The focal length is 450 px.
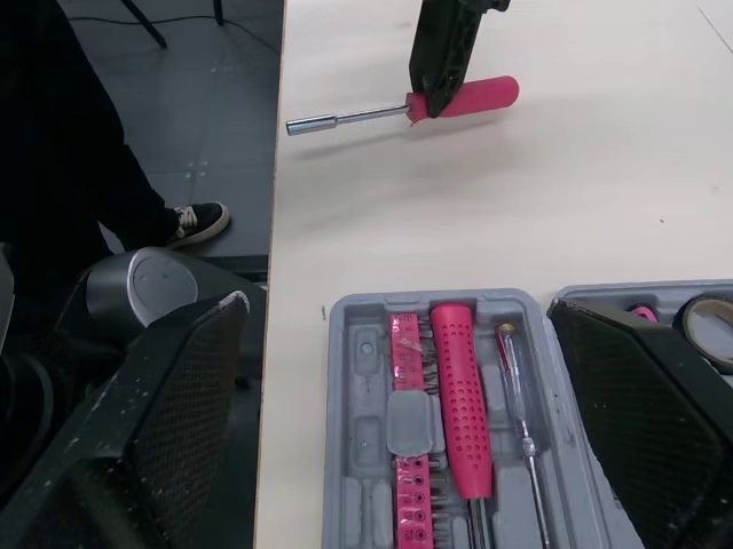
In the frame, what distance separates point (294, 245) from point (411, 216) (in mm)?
83

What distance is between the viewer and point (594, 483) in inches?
8.09

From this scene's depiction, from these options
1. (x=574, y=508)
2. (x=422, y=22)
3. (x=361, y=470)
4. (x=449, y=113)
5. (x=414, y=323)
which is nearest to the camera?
(x=574, y=508)

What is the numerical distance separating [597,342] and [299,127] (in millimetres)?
297

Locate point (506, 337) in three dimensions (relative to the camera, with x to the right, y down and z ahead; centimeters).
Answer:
(7.7, 3.3, 24.7)

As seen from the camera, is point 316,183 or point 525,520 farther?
point 316,183

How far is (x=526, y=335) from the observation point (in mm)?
244

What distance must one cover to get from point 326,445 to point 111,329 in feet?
0.705

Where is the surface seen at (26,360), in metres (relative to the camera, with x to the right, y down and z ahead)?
(-0.211, 0.051, 0.275)

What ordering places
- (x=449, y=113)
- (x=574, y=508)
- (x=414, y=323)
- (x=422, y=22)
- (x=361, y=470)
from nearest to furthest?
(x=574, y=508) → (x=361, y=470) → (x=414, y=323) → (x=422, y=22) → (x=449, y=113)

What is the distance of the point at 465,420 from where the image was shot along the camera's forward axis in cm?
22.5

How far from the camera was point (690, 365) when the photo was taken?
0.067 m

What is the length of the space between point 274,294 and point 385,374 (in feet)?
0.300

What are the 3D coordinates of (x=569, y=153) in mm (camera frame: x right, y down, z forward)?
(151, -93, 332)

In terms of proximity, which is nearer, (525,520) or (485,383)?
(525,520)

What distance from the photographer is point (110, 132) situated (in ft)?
2.774

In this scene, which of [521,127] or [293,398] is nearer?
[293,398]

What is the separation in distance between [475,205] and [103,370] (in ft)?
0.921

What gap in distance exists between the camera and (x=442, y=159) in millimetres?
337

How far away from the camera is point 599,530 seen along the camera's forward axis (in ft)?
0.644

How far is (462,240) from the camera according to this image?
0.300 meters

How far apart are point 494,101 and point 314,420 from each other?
0.257 meters

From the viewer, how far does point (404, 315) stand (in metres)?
0.257
